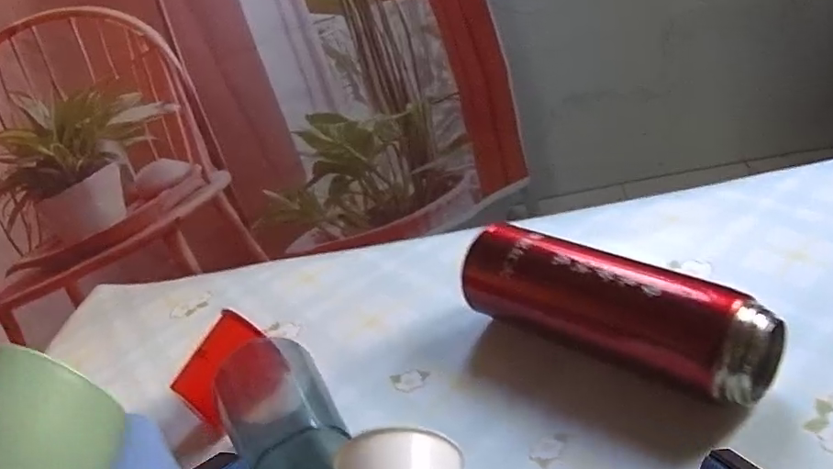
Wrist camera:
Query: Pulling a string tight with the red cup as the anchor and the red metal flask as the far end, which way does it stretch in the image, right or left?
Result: Right.
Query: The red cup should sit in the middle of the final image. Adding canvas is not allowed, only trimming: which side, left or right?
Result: Right.
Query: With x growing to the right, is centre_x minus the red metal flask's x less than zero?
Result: Yes.
